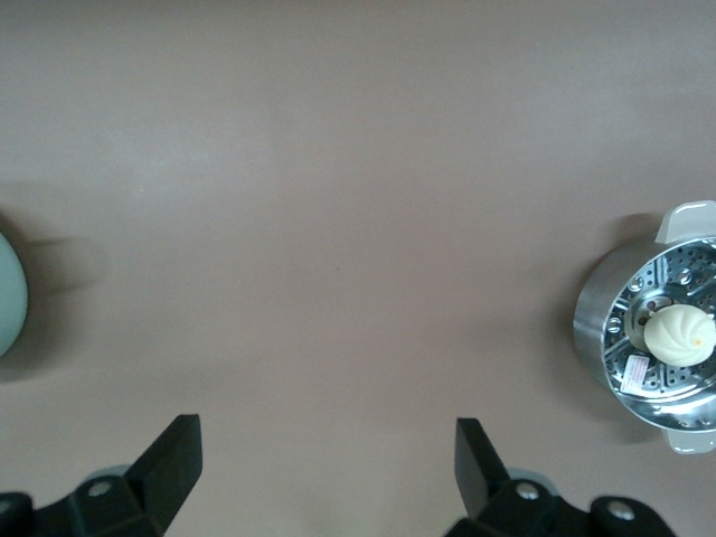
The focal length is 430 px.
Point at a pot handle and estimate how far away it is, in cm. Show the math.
Position in the image: (691, 220)
Edges: (683, 203), (688, 237)
Size in pixels = sqrt((688 - 683)^2 + (237 - 203)^2) = 34 px
Actual size: about 3.9 cm
Distance from the camera = focal length * actual size / size in pixels = 430 * 3.9 / 34 = 49.3 cm
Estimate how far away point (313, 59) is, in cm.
52.5
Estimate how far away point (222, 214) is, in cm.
56.5
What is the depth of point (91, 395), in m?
0.62
